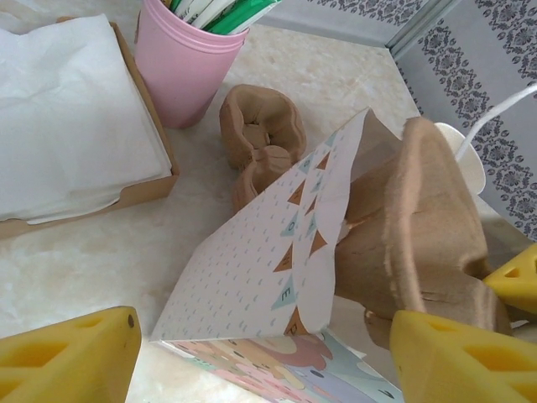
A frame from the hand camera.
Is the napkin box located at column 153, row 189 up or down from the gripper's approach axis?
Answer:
Down
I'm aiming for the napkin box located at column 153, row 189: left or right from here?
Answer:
Left
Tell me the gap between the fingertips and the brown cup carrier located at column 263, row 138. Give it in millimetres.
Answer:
377 mm
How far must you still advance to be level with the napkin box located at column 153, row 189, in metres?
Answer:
0.254 m
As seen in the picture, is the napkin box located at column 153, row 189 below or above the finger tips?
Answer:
Above
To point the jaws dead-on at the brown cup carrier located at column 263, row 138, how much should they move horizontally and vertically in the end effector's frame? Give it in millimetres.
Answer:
Left by 2 mm and down by 44 mm
